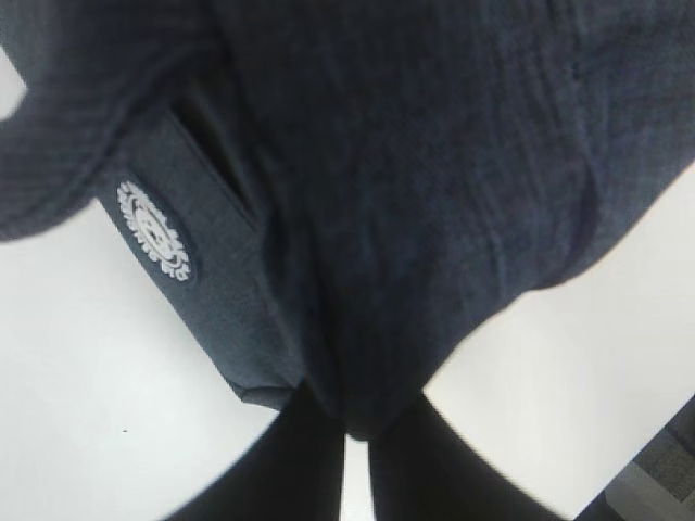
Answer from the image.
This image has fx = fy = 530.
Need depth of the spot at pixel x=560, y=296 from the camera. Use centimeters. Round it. 28 centimeters.
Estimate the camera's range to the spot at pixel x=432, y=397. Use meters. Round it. 0.27 meters.
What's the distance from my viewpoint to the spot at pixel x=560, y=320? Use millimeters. 284 millimeters.
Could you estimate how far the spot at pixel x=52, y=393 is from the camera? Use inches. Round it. 9 inches.
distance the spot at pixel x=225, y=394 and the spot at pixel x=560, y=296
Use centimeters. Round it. 18 centimeters.
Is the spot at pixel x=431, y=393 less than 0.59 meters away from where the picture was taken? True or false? True.
